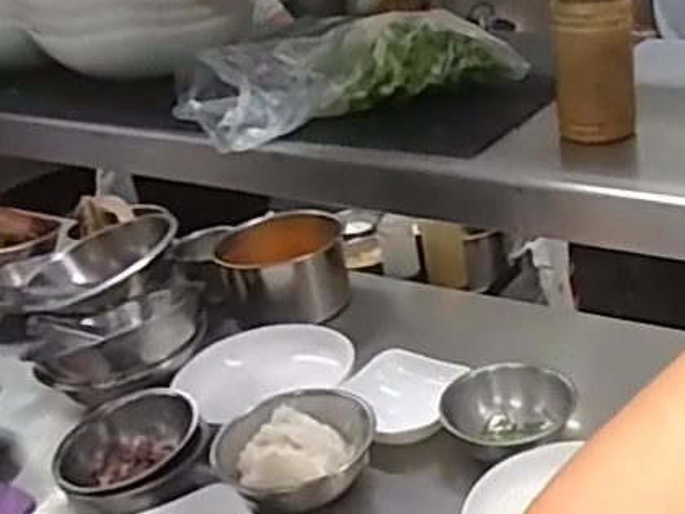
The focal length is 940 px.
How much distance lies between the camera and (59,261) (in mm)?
1556

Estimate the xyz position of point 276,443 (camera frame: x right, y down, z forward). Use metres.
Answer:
(-0.067, 0.202, 1.061)

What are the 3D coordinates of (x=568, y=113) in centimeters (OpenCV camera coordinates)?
(12.7, -8.1, 51.5)

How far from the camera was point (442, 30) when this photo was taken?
615 millimetres

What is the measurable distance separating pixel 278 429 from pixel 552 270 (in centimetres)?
74.5

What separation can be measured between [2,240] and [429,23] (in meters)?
1.35

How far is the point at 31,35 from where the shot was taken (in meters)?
0.79

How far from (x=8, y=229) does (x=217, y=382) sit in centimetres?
71.5

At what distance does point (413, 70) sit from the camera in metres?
0.61

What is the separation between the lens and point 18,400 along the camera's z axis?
54.88 inches

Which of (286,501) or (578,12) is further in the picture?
(286,501)

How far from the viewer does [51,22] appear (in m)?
0.82

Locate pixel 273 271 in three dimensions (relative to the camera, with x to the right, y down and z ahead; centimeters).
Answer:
(-9.5, 2.1, 140.9)

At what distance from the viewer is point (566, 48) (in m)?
0.49

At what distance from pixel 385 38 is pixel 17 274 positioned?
119.4 centimetres

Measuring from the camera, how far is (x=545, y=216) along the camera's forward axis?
0.49 m

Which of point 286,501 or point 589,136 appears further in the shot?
point 286,501

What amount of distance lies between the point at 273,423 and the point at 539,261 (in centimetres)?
72.7

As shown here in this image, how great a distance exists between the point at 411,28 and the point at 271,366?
0.69m

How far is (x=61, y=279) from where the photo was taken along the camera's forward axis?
1.53m
